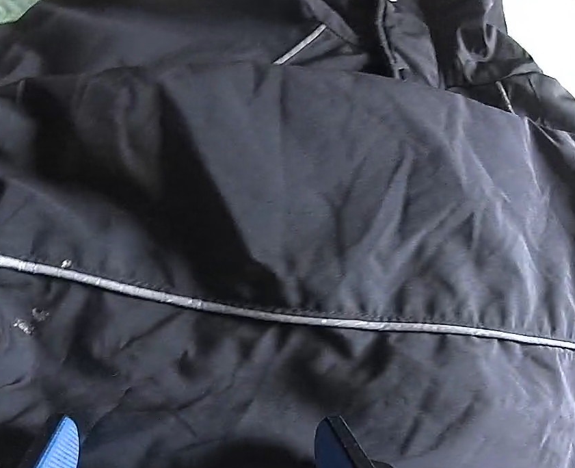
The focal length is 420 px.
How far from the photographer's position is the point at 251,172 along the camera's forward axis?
141 millimetres

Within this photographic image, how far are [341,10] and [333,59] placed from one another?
47 millimetres

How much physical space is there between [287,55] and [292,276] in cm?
13.1

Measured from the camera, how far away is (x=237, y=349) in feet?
0.438

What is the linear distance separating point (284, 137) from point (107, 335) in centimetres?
9.1

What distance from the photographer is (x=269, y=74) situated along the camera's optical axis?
5.97 inches

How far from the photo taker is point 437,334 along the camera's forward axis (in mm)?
138

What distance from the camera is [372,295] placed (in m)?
0.140

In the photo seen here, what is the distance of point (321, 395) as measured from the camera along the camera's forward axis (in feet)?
0.423

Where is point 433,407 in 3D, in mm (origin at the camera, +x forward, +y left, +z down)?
(132, -54, 57)

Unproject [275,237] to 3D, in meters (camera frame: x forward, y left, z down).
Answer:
(0.137, 0.004, 0.001)

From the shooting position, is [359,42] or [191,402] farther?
[359,42]

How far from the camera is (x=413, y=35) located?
0.238m

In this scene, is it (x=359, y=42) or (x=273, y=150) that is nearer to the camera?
(x=273, y=150)

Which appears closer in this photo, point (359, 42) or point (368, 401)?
point (368, 401)

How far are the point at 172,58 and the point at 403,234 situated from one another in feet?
0.456

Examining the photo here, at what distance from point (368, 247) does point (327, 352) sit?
0.125ft

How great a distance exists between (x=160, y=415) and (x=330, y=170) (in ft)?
0.332

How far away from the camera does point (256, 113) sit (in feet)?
0.484

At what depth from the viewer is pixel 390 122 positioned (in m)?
0.158

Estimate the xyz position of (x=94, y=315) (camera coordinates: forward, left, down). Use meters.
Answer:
(0.125, 0.063, 0.026)
